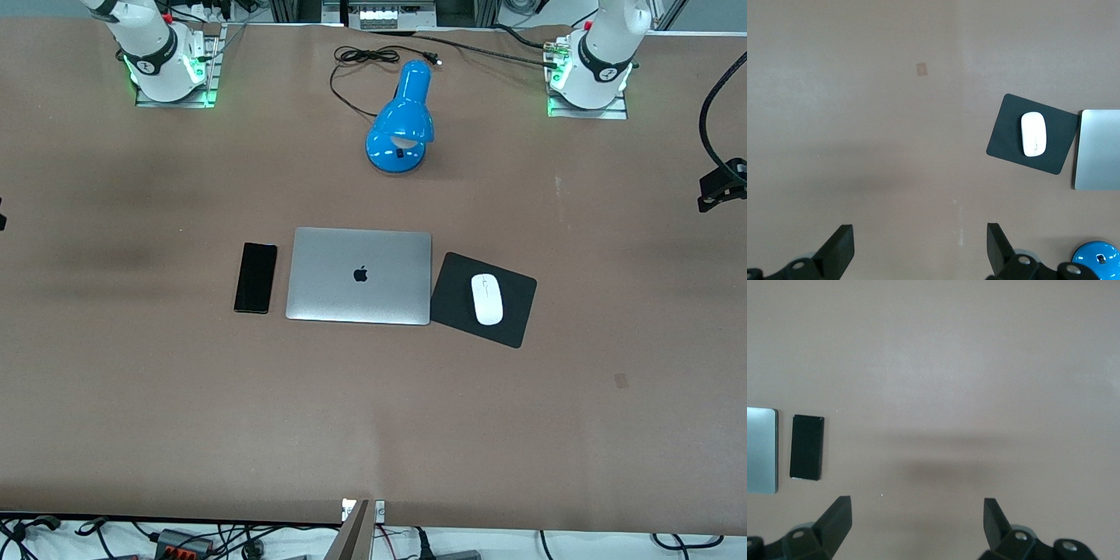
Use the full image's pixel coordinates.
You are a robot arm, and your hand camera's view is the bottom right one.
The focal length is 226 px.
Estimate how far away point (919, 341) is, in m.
0.526
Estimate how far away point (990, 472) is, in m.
0.555
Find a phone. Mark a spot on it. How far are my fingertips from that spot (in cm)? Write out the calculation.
Where the fingertips would meet: pixel (920, 502), depth ≈ 16.4 cm
Phone: pixel (806, 446), depth ≈ 54.5 cm
Ahead = object depth − fingertip depth = 54.5 − 16.4 = 38.1 cm
Right of the fingertips ≈ -30.1 cm
Down from the fingertips ≈ 0.3 cm
Straight-line distance = √(ahead² + right² + down²) = √(38.1² + (-30.1)² + 0.3²) = 48.6 cm
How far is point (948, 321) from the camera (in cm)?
52.1
